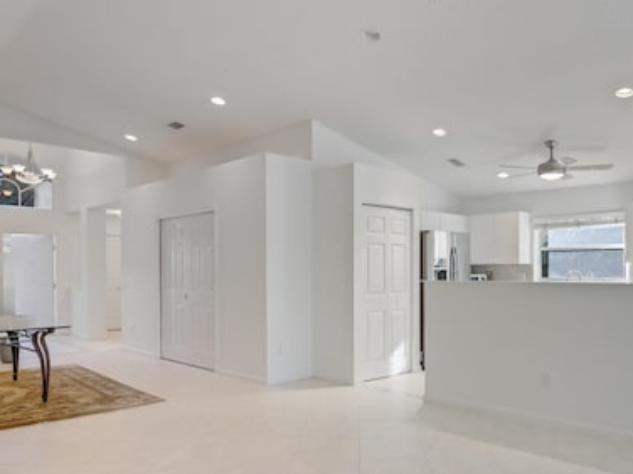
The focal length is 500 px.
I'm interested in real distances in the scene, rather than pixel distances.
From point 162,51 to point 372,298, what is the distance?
11.2 ft

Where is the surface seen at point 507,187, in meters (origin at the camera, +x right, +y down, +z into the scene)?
(2.99, -0.77, 7.52)

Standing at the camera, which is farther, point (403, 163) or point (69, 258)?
point (69, 258)

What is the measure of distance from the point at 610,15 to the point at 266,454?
404 centimetres

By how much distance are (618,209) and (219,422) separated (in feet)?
19.3

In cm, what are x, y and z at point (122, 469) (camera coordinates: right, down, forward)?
(-127, 156, 342)

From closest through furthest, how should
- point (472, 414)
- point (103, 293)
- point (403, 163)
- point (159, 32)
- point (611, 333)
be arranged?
point (611, 333) → point (472, 414) → point (159, 32) → point (403, 163) → point (103, 293)

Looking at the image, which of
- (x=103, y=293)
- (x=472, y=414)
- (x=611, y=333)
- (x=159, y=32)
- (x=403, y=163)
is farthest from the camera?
(x=103, y=293)

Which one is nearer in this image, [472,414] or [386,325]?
[472,414]

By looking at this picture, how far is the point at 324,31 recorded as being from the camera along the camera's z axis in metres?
4.57

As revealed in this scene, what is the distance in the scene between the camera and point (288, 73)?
546 centimetres

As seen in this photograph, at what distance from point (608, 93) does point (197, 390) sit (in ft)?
16.9

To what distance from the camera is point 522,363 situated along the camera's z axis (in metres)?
4.13

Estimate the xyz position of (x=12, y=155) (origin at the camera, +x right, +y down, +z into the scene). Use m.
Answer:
(-5.60, -1.46, 10.52)

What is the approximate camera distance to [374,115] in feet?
19.4

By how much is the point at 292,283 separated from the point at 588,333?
11.2 ft

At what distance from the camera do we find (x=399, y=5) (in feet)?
13.1

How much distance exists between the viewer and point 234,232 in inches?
250

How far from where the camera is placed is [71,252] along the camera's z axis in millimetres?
10990

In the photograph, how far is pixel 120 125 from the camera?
7.95m

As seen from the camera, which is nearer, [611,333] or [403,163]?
[611,333]

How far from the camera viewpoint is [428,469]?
3112 mm

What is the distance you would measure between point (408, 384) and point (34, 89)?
19.8ft
